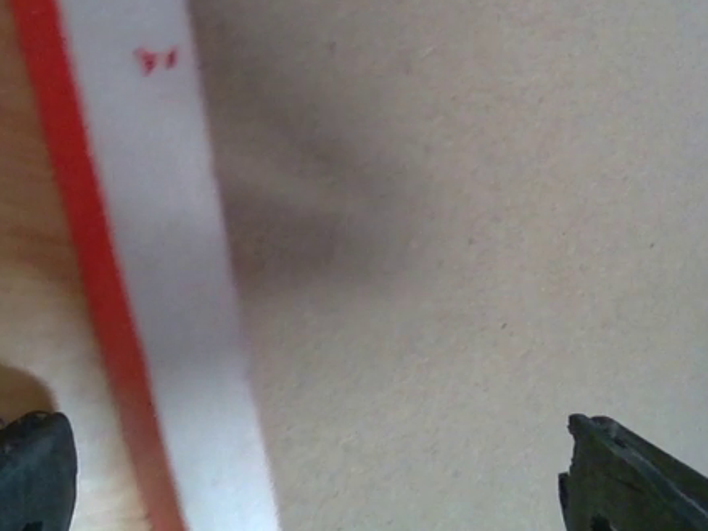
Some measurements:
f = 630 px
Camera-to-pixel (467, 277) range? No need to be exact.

Around 0.16 m

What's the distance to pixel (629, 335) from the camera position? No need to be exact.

Around 0.23 m

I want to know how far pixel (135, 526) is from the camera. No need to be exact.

Around 0.11 m

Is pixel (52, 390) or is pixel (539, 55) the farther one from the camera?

Pixel (539, 55)

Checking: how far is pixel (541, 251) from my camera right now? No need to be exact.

Around 0.18 m

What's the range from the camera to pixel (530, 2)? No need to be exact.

Around 0.15 m

